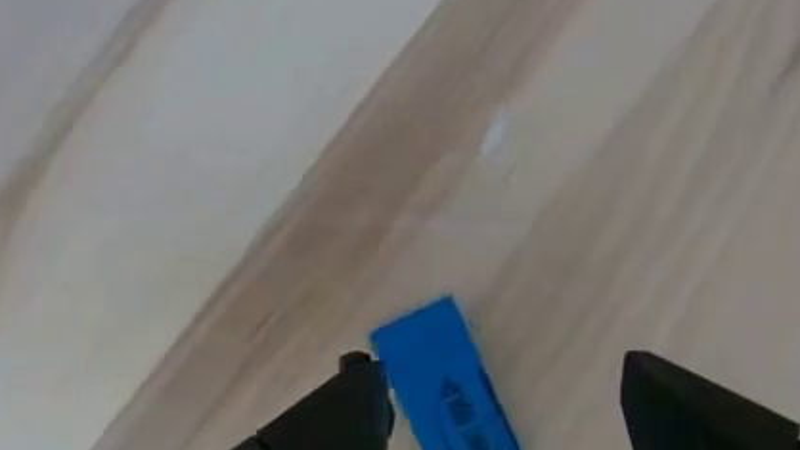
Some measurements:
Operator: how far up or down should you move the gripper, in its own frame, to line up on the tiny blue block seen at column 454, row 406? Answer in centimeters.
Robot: Down: 2cm
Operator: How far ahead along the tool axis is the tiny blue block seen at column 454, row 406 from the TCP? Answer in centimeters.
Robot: 2cm
